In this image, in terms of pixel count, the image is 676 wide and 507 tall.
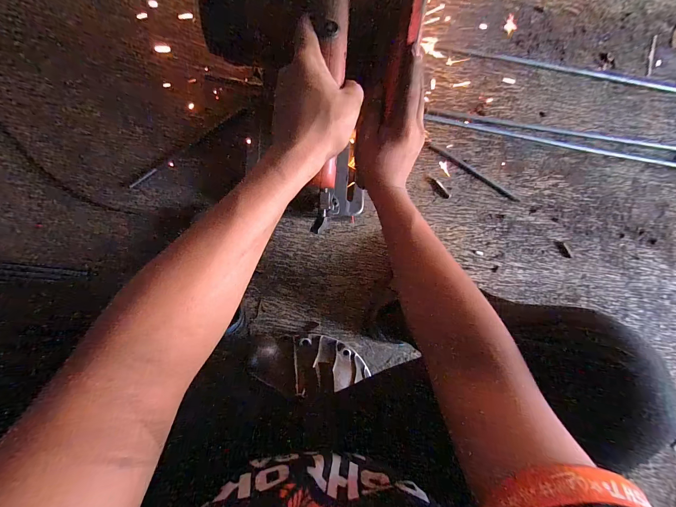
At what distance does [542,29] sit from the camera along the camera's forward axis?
74.2cm

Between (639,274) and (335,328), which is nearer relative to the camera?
(335,328)

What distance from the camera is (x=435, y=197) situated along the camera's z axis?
0.716 meters

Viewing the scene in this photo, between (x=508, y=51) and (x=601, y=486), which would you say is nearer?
(x=601, y=486)

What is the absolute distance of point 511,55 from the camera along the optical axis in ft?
2.423

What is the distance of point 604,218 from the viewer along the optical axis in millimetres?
758

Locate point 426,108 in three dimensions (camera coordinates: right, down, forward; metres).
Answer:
(0.214, -0.349, 0.698)

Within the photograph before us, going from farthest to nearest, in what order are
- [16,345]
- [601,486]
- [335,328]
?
[335,328] > [16,345] > [601,486]

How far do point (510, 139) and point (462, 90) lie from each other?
175 millimetres

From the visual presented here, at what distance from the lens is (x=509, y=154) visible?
73.3cm

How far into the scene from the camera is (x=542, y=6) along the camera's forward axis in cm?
73.7

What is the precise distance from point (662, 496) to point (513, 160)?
104.2cm

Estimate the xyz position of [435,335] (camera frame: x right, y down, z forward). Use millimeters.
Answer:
(105, 88, 311)

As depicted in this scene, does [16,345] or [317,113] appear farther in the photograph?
[16,345]

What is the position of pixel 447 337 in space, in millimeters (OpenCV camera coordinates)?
(114, 87, 302)

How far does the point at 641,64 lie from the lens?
2.526 feet

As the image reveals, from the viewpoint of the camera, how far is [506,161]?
2.402 ft

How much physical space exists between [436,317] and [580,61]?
0.895 m

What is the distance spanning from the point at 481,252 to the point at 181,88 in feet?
2.579

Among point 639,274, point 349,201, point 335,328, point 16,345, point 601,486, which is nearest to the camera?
point 601,486

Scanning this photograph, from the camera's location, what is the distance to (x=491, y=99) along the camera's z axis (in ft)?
2.368

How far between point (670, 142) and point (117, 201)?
1.390 meters

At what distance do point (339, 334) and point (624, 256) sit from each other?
2.579 ft
